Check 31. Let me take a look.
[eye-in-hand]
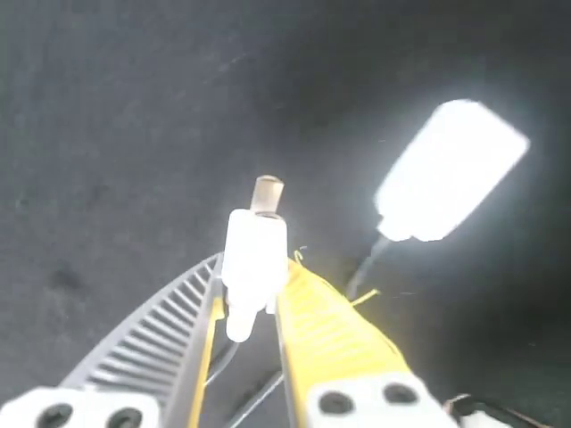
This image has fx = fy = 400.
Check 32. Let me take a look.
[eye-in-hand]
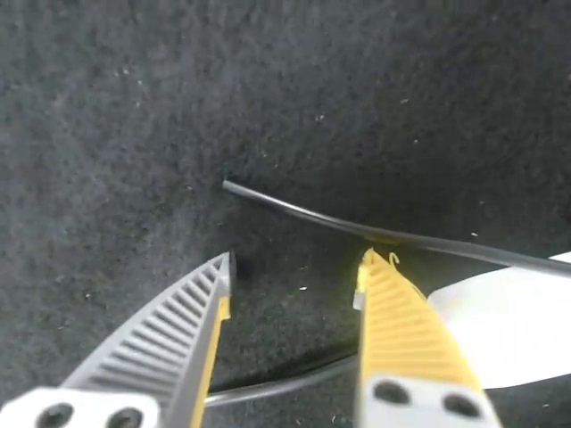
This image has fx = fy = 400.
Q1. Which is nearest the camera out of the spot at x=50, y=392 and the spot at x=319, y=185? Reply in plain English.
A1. Depth-wise, of the spot at x=50, y=392 and the spot at x=319, y=185, the nearer is the spot at x=50, y=392.

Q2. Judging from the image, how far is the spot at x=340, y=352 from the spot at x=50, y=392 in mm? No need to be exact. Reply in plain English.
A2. The spot at x=50, y=392 lies at a distance from the spot at x=340, y=352 of about 87 millimetres.

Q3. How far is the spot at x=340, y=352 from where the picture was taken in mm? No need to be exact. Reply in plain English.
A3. The photo places the spot at x=340, y=352 at a depth of 132 millimetres.

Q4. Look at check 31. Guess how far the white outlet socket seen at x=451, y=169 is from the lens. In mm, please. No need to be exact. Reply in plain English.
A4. In camera coordinates, the white outlet socket seen at x=451, y=169 has a depth of 151 millimetres.

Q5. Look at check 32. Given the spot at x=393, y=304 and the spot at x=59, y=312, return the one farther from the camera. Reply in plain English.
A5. Of the two, the spot at x=393, y=304 and the spot at x=59, y=312, the farther is the spot at x=59, y=312.

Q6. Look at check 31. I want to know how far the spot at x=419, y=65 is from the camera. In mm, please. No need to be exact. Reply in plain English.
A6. Measured from the camera, the spot at x=419, y=65 is 159 millimetres away.

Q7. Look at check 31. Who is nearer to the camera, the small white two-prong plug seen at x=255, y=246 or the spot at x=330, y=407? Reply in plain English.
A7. Between the small white two-prong plug seen at x=255, y=246 and the spot at x=330, y=407, the one more in the foreground is the spot at x=330, y=407.

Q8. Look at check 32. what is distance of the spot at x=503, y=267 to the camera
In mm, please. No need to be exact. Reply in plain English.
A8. The spot at x=503, y=267 has a depth from the camera of 122 millimetres.

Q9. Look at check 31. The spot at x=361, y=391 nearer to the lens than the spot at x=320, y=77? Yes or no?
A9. Yes

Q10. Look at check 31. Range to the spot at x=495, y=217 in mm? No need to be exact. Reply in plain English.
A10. The spot at x=495, y=217 appears at a camera distance of 171 millimetres.

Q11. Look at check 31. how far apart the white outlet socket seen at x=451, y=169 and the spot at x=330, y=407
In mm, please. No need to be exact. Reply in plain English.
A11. The spot at x=330, y=407 lies at a distance from the white outlet socket seen at x=451, y=169 of about 107 millimetres.

